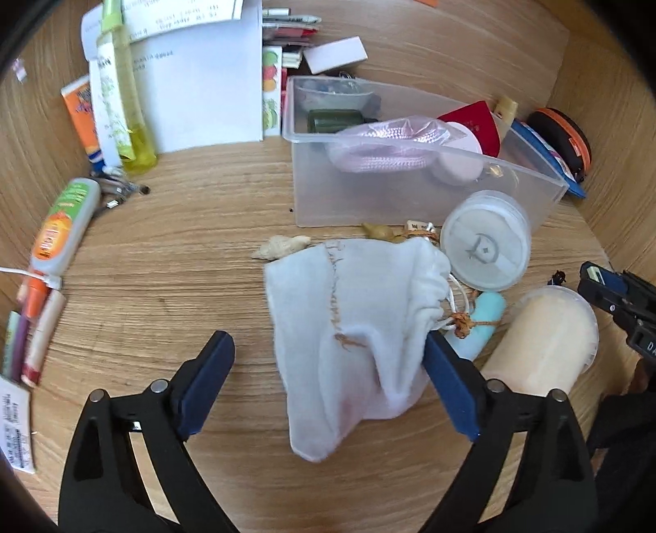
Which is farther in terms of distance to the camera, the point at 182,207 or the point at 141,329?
the point at 182,207

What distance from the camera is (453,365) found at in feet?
0.26

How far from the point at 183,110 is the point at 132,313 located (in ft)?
0.71

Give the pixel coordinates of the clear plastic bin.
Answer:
(431, 205)

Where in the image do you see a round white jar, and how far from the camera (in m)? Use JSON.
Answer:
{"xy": [486, 246], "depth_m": 0.143}

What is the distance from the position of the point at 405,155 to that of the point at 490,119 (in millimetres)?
170

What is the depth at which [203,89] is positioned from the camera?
7.49 inches

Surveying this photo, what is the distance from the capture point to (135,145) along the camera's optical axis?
184 millimetres

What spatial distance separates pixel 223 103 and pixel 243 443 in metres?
0.29

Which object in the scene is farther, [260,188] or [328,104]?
[328,104]

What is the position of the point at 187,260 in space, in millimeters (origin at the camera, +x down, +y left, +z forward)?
(-3, 96, 153)

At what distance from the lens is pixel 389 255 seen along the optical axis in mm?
121

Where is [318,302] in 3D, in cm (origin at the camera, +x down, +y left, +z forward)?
(1.7, 0.4, 11.2)

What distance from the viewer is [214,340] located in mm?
99

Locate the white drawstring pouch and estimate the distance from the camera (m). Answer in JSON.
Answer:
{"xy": [353, 328], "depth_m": 0.103}

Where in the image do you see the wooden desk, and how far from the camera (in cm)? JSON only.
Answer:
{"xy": [164, 295], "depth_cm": 13.6}

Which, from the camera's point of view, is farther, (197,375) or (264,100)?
(264,100)

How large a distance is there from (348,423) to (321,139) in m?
0.14

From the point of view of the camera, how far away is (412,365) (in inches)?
3.92

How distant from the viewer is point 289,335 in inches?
4.31

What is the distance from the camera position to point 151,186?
196 millimetres
